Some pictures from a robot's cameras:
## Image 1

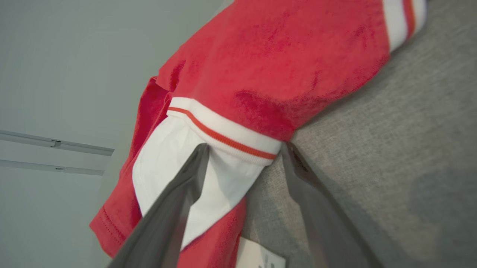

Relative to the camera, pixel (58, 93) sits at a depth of 53.1 centimeters.
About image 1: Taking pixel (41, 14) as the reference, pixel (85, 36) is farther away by 6.6 centimeters.
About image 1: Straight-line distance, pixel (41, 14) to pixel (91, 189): 69.2 centimeters.
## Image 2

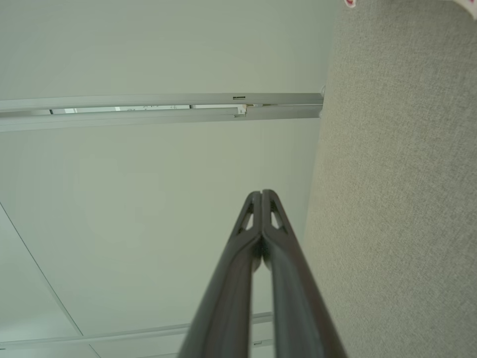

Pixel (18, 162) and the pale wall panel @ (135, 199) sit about 29.4 centimeters from each other.
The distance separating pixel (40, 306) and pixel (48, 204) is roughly 44.0 centimeters.
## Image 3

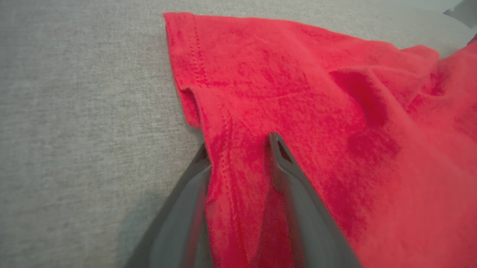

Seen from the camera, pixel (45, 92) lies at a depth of 7.5 centimeters.
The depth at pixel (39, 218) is 5.9 centimeters.
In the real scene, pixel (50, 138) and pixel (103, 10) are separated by 7.8 centimeters, point to point.
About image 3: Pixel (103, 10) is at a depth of 10.0 centimeters.
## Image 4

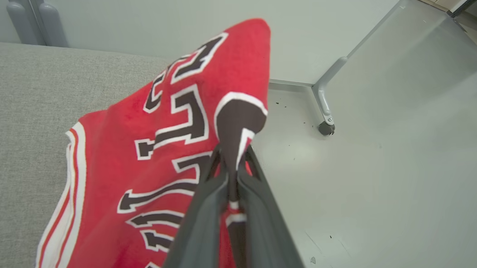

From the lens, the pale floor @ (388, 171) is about 102.4 centimeters away.
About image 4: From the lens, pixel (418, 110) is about 140.9 centimeters away.
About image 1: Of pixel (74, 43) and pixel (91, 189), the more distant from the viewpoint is pixel (91, 189).
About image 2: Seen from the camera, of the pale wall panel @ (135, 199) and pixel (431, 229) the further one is the pale wall panel @ (135, 199).
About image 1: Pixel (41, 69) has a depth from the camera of 45.6 centimeters.
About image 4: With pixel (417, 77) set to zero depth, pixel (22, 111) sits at -143.8 centimeters.
